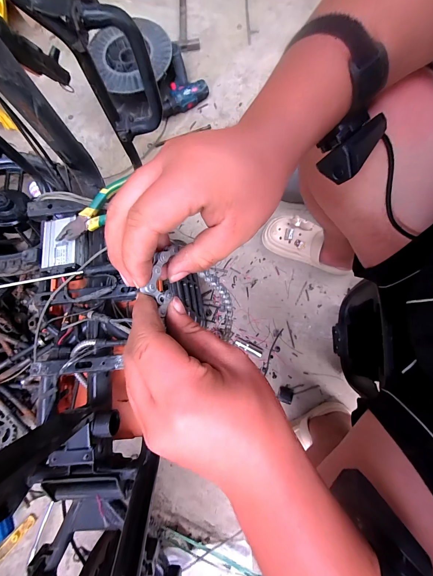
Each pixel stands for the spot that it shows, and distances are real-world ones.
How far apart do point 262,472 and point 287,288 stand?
2.037ft

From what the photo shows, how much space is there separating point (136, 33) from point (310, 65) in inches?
9.36

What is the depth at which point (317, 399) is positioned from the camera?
65.9cm

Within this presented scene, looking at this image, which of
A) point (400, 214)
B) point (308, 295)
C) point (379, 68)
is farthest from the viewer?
point (308, 295)

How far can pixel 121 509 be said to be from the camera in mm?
391

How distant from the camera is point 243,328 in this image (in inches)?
27.76

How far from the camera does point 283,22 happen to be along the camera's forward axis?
94.5cm

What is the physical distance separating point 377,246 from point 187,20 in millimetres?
1157

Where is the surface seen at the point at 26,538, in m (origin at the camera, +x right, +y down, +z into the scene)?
(-0.508, 0.673, 0.659)

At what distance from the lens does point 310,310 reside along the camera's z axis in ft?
2.32

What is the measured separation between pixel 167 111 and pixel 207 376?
0.96m

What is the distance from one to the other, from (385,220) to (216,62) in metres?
0.96

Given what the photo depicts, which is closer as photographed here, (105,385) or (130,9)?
(105,385)

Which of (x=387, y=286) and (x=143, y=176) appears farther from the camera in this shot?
(x=387, y=286)

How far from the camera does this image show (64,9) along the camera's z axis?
25.6cm

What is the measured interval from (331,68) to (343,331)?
623 mm

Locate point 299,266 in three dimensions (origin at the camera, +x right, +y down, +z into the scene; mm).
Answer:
(244, -62, 736)

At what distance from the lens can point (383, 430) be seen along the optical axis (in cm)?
28.8

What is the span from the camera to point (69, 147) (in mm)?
410

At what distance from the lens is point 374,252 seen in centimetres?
35.8

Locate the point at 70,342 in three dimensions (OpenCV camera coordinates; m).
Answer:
(-0.266, 0.101, 0.453)

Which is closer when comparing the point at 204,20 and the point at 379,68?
the point at 379,68

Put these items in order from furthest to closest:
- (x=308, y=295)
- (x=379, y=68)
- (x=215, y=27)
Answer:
(x=215, y=27)
(x=308, y=295)
(x=379, y=68)
